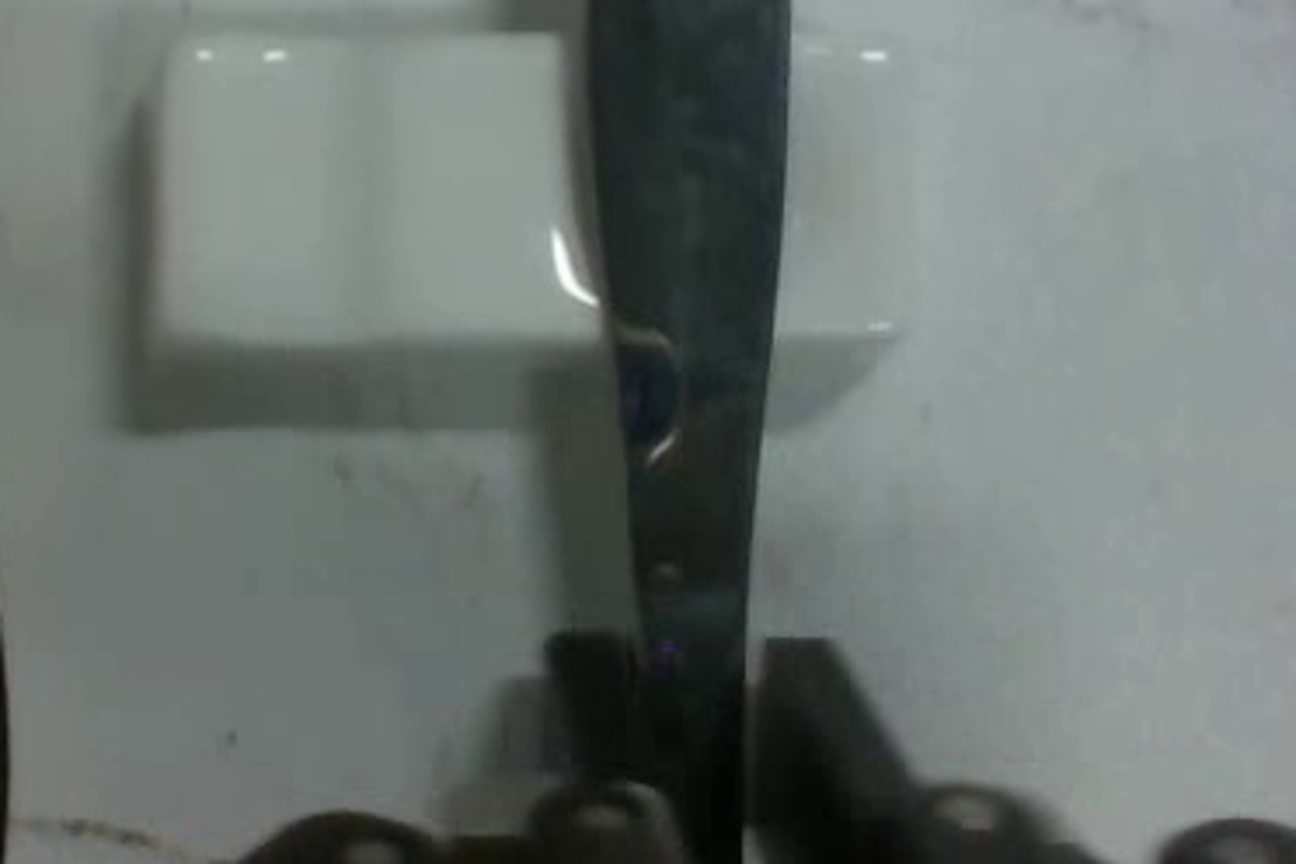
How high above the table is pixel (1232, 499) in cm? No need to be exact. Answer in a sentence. Its height is 0 cm.
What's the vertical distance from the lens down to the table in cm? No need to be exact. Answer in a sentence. It's 21 cm up.
